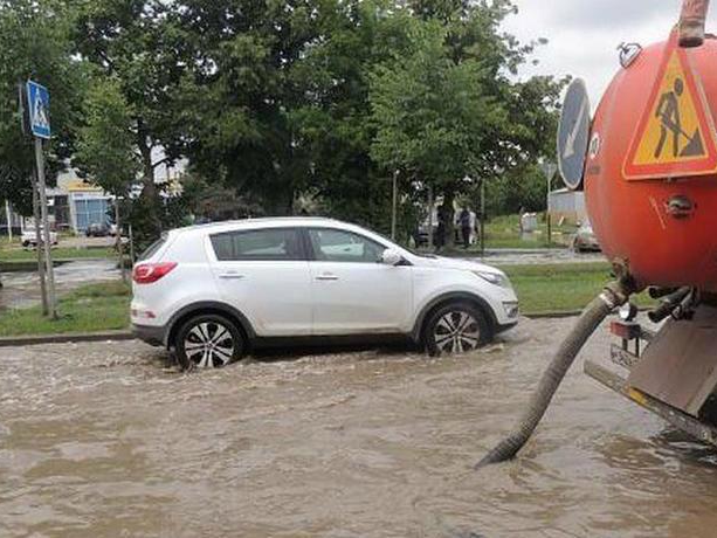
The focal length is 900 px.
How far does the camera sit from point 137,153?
20.8 meters

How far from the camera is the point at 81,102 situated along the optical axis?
51.1ft

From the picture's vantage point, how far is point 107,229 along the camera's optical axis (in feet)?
214

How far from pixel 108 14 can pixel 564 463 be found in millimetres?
24672

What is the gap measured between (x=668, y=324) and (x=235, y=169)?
22457 mm

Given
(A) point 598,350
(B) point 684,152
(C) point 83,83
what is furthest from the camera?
(C) point 83,83

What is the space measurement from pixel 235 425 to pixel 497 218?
5725 centimetres

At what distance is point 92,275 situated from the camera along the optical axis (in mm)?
23116

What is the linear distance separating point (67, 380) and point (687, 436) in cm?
607

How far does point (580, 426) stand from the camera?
22.2ft

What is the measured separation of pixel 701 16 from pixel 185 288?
6337 millimetres

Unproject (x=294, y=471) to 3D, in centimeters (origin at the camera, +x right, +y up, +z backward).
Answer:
(-42, -135, -599)

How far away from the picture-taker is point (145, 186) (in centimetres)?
2642

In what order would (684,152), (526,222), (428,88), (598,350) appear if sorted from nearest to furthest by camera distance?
(684,152) → (598,350) → (428,88) → (526,222)

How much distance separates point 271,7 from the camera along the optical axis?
2582cm

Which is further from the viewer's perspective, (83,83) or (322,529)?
(83,83)

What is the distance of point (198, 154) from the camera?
28.0 meters

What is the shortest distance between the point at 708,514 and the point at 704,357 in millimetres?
919

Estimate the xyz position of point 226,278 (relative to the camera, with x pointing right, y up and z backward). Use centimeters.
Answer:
(-140, -11, -962)

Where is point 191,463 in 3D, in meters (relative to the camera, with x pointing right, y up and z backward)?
(-1.16, -1.35, -6.29)

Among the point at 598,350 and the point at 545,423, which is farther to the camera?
the point at 598,350

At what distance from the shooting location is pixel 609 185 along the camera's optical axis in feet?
17.5

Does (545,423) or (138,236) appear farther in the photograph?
(138,236)
